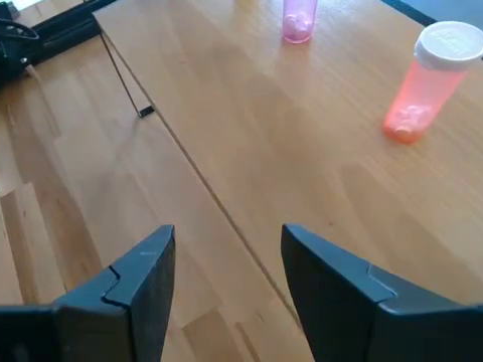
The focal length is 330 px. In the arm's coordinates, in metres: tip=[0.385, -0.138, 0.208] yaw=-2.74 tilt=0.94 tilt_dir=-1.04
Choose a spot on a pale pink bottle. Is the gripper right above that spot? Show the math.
Pale pink bottle: pixel (298, 30)
Where the gripper would land: (257, 331)
Offset right in the picture ≈ 0.052 m
Offset up in the picture ≈ 0.180 m
Picture right, in the arm's axes = (cos(yaw), sin(yaw)) = (cos(-2.74), sin(-2.74)) = (-0.920, -0.391)
Picture up, in the arm's axes = (-sin(yaw), cos(yaw)) = (0.391, -0.920)
Move = offset right × picture right + offset up × picture up = 0.052 × (-0.920, -0.391) + 0.180 × (0.391, -0.920) = (0.023, -0.186) m
Goal = tip + move = (0.385, -0.138) + (0.023, -0.186) = (0.408, -0.324) m
Length of the move = √(0.023² + (-0.186)²) = 0.187 m
Lined up (within 0.02 m)? 0.187 ≥ 0.02, so no
